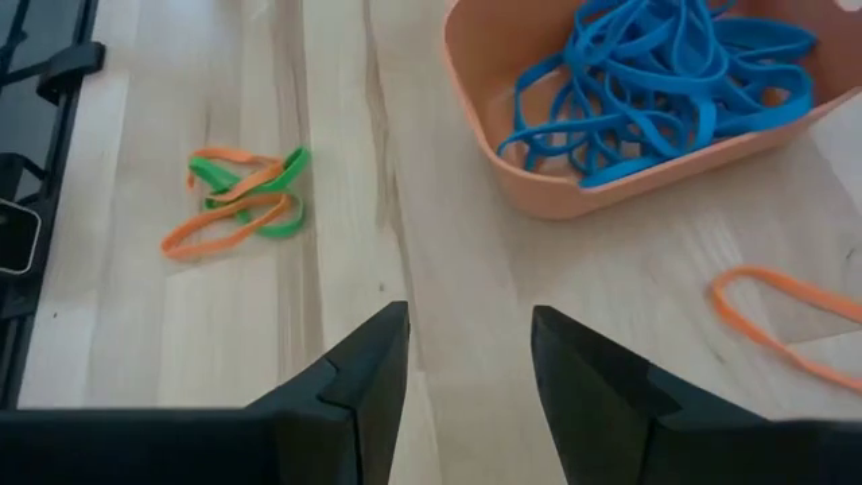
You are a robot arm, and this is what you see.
How far forward along the gripper's axis does the orange basket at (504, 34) sit relative to the gripper's fingertips?
A) 6.9 cm
B) 13.3 cm
B
I'm the arm. In my wrist camera, how far is the orange basket above or below where I'm pointing?
A) 7.7 cm down
B) 7.7 cm up
B
am i left of the orange basket
A) No
B) Yes
B
